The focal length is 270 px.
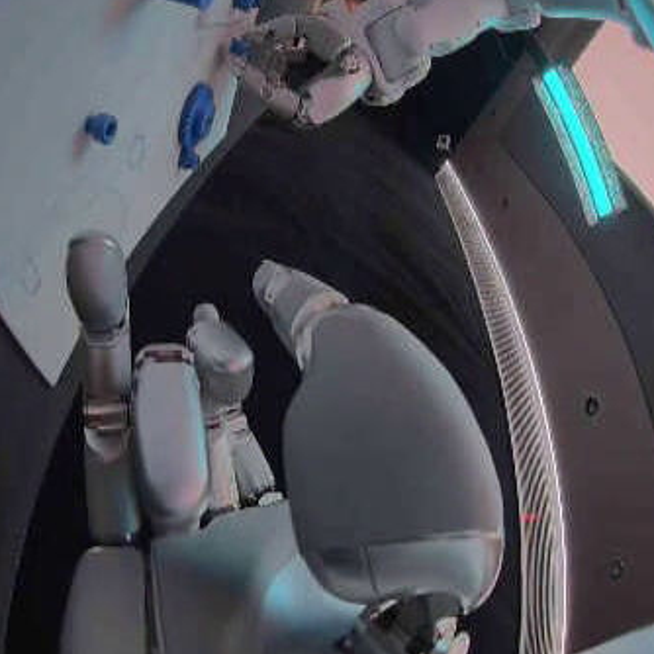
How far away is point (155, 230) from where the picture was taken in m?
0.27

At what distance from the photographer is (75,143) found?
8.6 cm

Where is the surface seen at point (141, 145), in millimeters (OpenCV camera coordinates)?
(-142, -120, 158)

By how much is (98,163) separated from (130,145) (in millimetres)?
37

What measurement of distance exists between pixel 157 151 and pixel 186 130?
1.67 inches

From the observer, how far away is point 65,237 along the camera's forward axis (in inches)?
4.13

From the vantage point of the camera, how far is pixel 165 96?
0.16 m

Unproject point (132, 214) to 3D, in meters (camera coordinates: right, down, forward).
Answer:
(-0.172, -0.086, 0.188)

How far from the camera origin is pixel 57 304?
11.4cm

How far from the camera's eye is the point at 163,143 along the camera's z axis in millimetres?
194

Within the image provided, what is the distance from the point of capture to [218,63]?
8.94 inches

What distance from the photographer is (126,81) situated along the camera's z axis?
0.10m

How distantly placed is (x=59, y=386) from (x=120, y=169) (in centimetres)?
15.9

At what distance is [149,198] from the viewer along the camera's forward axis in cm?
21.2

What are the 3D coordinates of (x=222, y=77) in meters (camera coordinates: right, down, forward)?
(-0.120, -0.254, 0.258)

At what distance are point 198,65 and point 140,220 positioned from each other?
137 millimetres
